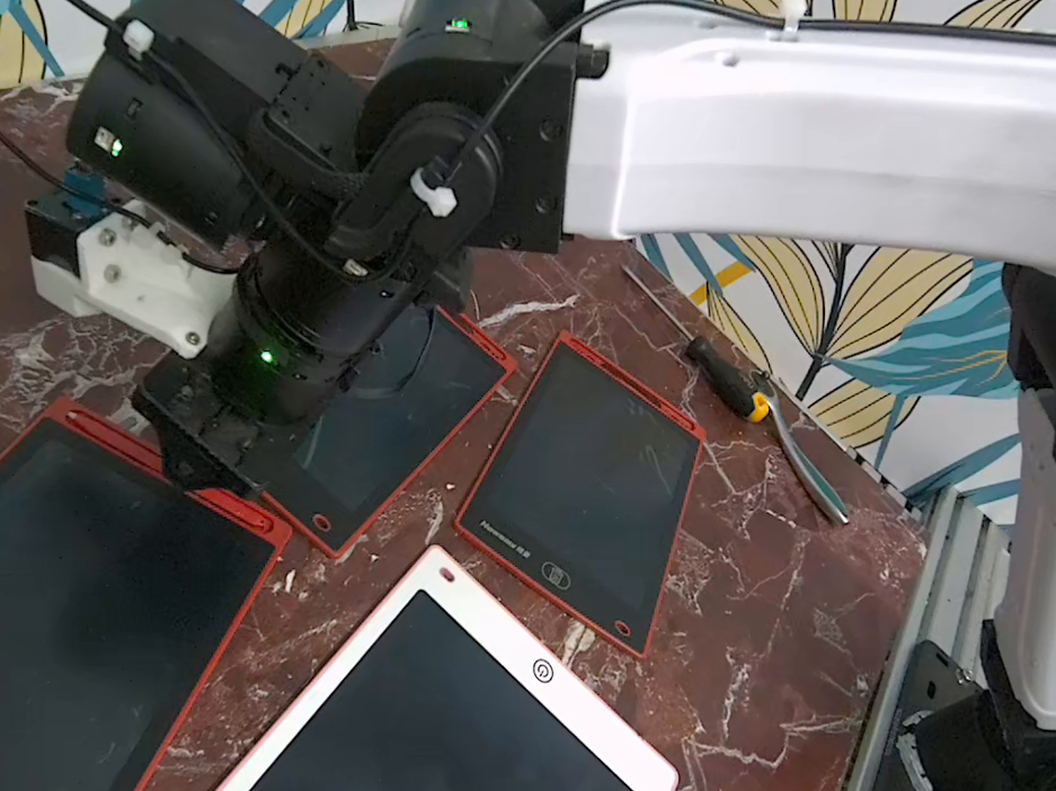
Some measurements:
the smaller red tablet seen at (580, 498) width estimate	142 mm.
